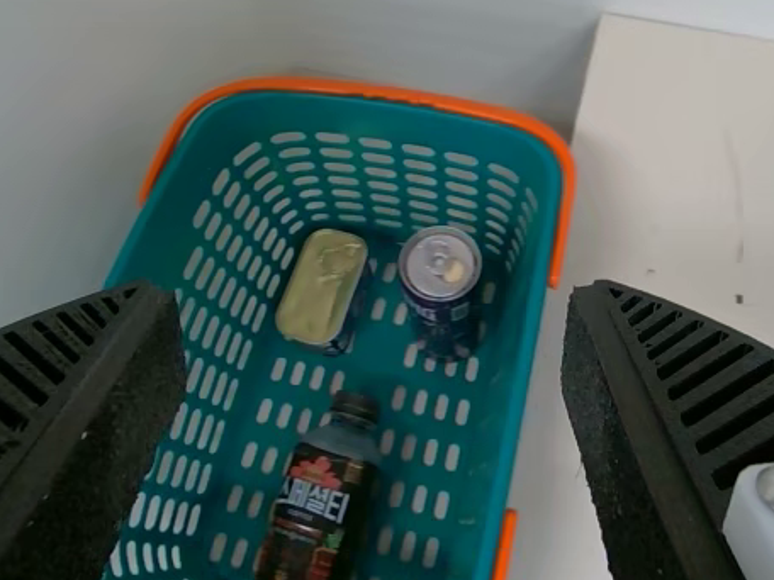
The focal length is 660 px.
- Is the width of the gold-lidded tin at (325, 290) under 8 centimetres? True or false?
= true
- Picture-wise, does getting the basket at (284, 156) to the bottle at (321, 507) require moving it down or up?
= down
- With respect to the picture, does the basket at (284, 156) head down or up to reach the gold-lidded tin at (325, 290)?
= down
